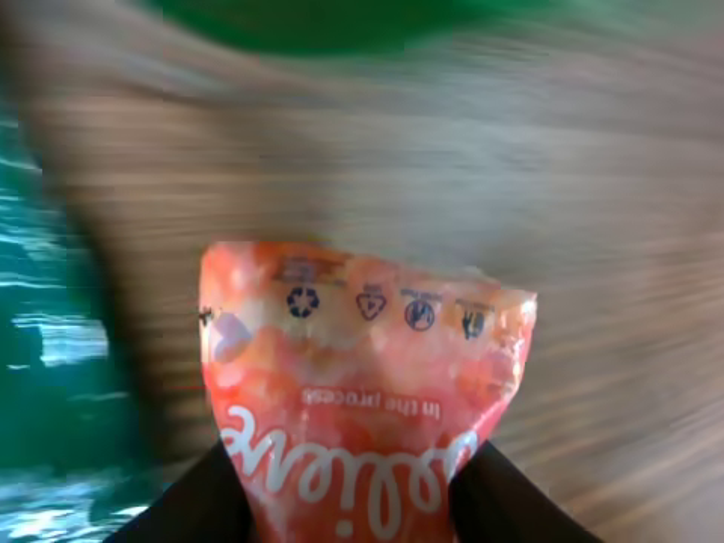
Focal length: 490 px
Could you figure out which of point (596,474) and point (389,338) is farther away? Looks like point (596,474).
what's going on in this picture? a shiny orange-pink packet with upside-down white writing is at the gripper's dark fingers, above a blurry brown wood-look surface with green items at the top and left.
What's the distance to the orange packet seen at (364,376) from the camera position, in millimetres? Close to 68mm.
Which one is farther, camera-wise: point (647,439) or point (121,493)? Point (647,439).
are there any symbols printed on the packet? yes, there's a row of small dark symbols near its top edge.
